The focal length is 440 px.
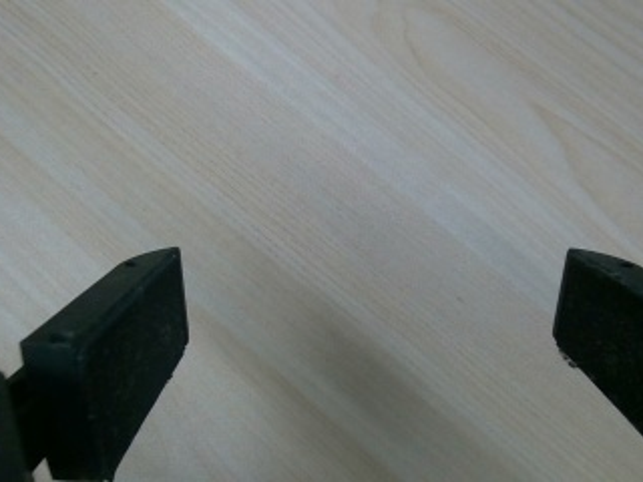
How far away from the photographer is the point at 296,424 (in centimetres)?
14.9

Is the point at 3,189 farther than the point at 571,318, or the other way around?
the point at 3,189

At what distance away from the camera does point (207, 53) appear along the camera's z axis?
0.177 m

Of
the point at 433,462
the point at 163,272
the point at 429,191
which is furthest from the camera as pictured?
the point at 429,191

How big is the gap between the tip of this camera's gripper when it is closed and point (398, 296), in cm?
5.3

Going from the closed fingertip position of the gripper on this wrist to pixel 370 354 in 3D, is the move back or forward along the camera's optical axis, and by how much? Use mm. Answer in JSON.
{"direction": "forward", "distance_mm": 43}

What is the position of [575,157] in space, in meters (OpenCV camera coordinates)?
(0.104, -0.034, 0.175)

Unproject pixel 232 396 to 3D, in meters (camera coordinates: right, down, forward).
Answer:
(-0.031, 0.053, 0.150)

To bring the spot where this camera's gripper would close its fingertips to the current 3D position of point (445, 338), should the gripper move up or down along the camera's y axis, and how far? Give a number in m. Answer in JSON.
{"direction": "down", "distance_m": 0.029}

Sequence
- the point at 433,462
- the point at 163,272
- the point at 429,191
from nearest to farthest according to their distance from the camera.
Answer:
the point at 163,272, the point at 433,462, the point at 429,191

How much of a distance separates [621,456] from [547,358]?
4.2 cm

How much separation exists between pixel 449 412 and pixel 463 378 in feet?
0.042

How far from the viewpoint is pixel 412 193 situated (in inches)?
6.64

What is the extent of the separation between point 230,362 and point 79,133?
10.4cm

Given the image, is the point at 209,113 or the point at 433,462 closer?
the point at 433,462

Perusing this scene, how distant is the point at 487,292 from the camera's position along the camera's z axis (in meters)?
0.162

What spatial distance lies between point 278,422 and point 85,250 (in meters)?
0.092

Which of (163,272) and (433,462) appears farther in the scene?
(433,462)

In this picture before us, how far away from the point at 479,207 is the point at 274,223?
7.9cm

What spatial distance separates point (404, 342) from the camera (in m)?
0.157

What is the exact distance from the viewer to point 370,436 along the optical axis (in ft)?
0.491

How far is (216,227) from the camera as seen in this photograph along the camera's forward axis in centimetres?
16.2

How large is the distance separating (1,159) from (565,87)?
22.6cm

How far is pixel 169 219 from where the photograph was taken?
162 millimetres

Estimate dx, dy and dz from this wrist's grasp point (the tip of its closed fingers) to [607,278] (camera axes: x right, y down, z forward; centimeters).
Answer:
(4.1, 0.0, -3.3)

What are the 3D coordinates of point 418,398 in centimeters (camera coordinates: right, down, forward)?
(3.4, 5.6, 15.3)

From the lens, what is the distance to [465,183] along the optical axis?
0.171 metres
